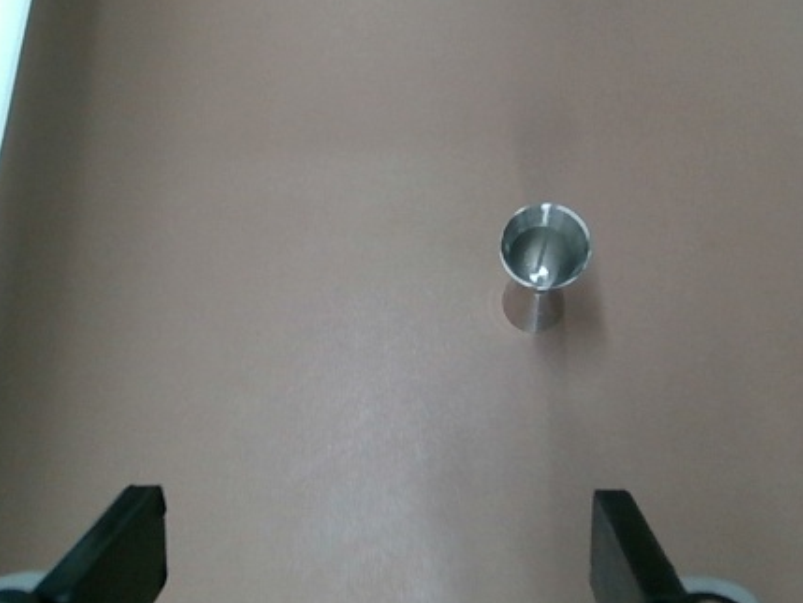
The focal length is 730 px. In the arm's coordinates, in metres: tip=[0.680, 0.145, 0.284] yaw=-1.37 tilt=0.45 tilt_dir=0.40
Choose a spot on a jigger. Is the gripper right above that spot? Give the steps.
Jigger: pixel (543, 242)
Where the gripper would land: (461, 495)
Error right in the image ~ 0.055 m
Error up in the image ~ 0.130 m
Image right, in the arm's axes = (cos(yaw), sin(yaw)) = (cos(-1.37), sin(-1.37)) = (0.199, -0.980)
Image up, in the arm's axes = (-sin(yaw), cos(yaw)) = (0.980, 0.199)
Move = error right * image right + error up * image up = 0.055 * (0.199, -0.980) + 0.130 * (0.980, 0.199) = (0.138, -0.028) m
New position = tip + move = (0.680, 0.145) + (0.138, -0.028) = (0.818, 0.117) m
Distance to move = sqrt(0.138**2 + (-0.028)**2) = 0.141 m
Lined up (within 0.02 m)? 0.141 >= 0.02, so no
